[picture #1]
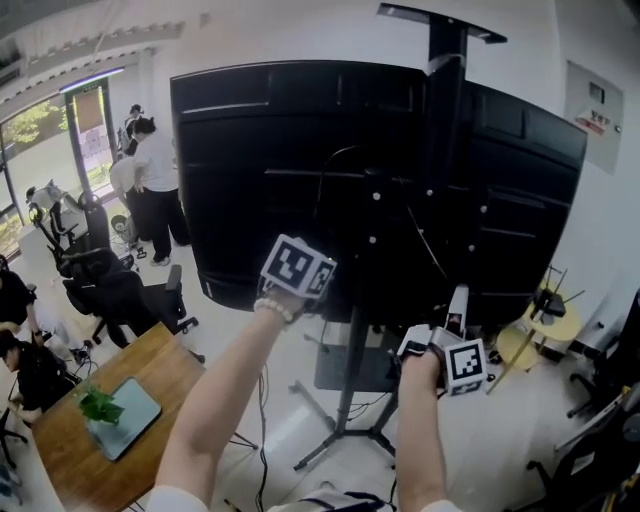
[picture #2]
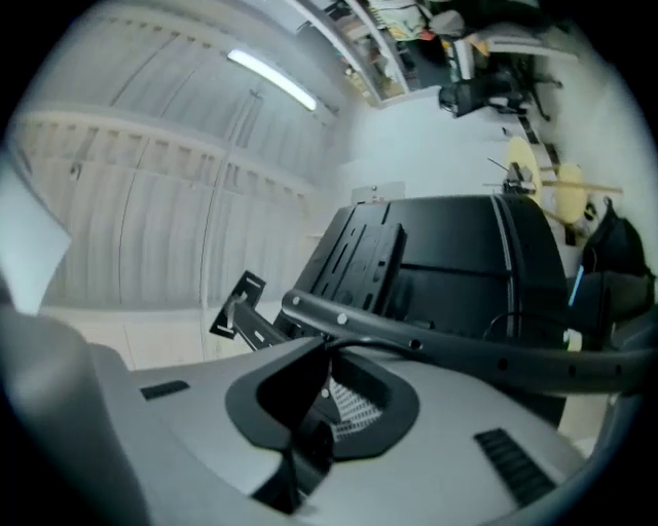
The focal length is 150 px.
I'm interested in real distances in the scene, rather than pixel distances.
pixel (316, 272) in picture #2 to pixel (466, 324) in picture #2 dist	0.41 m.
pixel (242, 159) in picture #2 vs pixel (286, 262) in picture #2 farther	Pixel (286, 262) in picture #2.
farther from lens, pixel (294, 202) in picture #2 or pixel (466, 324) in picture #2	Pixel (294, 202) in picture #2.
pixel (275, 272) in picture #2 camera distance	1.88 m.
